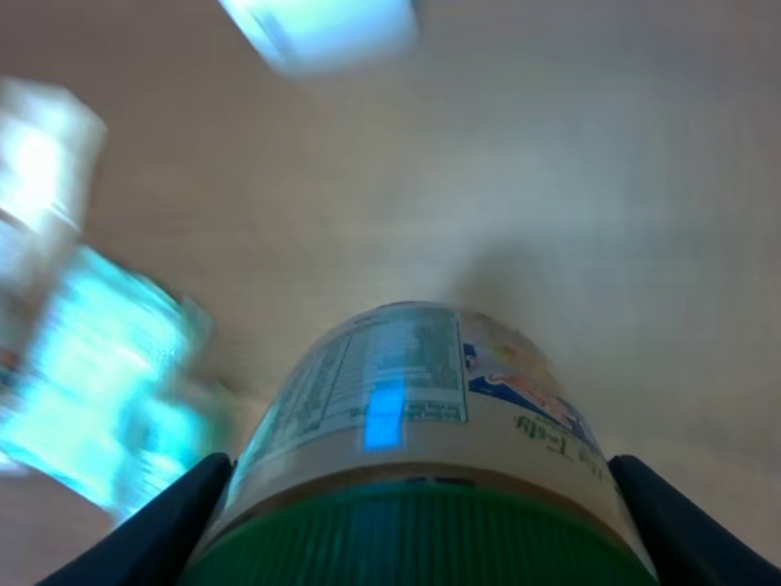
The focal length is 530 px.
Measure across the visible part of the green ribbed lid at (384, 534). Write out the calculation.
Real size ~ 4.6 cm
Edges: (226, 534), (606, 534)
Size in pixels = 606 - 226 = 380 px
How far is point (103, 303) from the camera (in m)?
0.298
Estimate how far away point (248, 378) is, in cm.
31.2
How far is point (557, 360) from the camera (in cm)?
28.9
